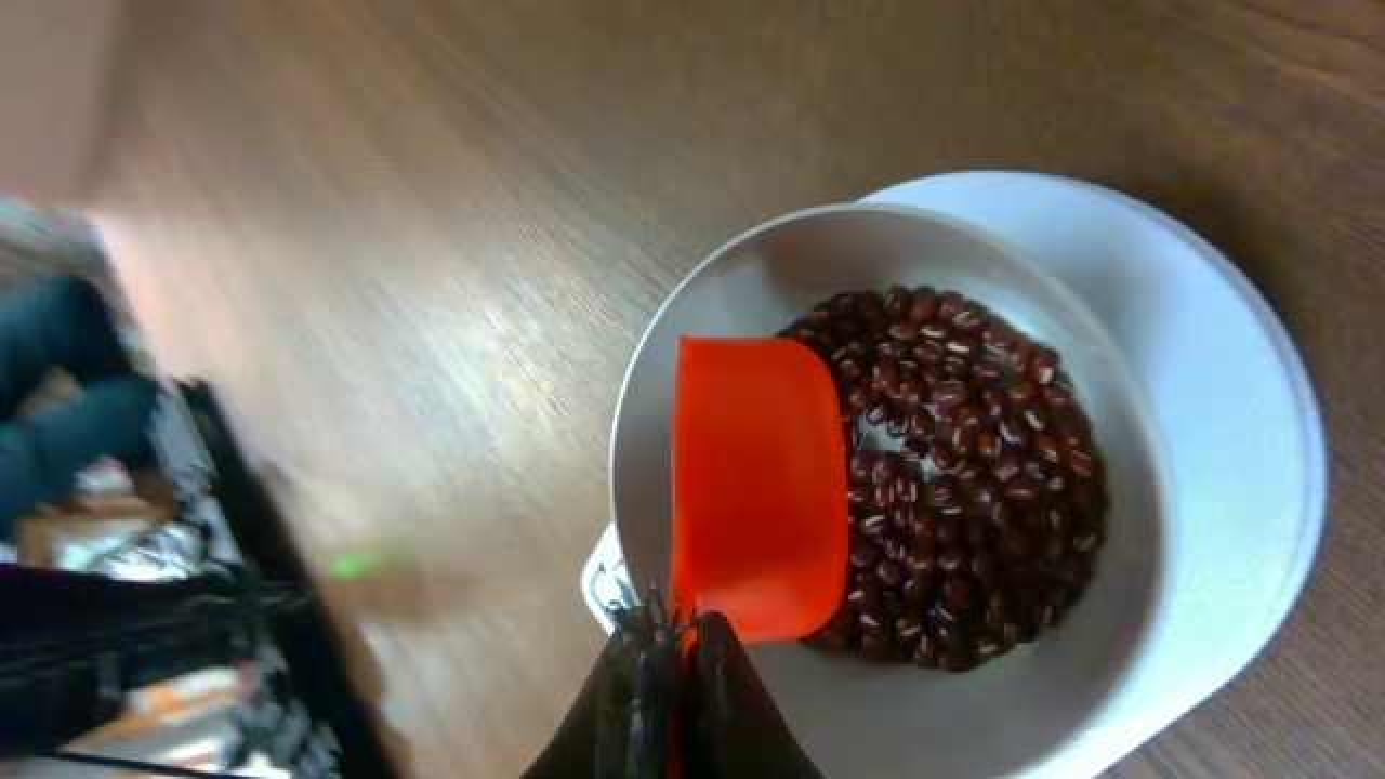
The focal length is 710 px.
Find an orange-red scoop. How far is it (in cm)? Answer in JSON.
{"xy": [758, 418], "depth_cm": 11.2}
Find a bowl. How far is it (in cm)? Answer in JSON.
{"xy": [888, 721], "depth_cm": 15.7}
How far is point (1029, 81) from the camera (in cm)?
19.9
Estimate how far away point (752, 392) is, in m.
0.114
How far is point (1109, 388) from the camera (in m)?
0.134
